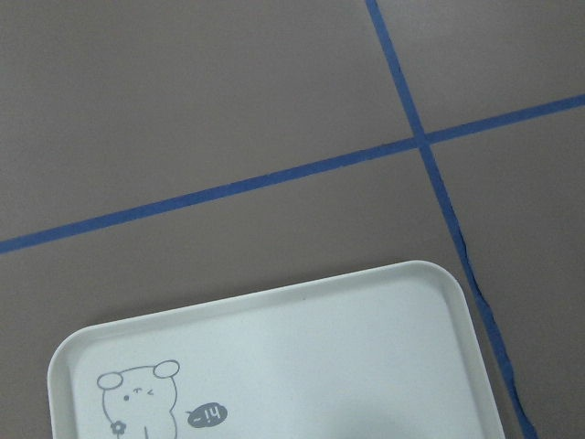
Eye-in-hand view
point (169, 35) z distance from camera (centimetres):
37
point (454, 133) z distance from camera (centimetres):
36
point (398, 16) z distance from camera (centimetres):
38
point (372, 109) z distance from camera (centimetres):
36
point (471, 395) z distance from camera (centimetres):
31
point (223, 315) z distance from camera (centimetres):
32
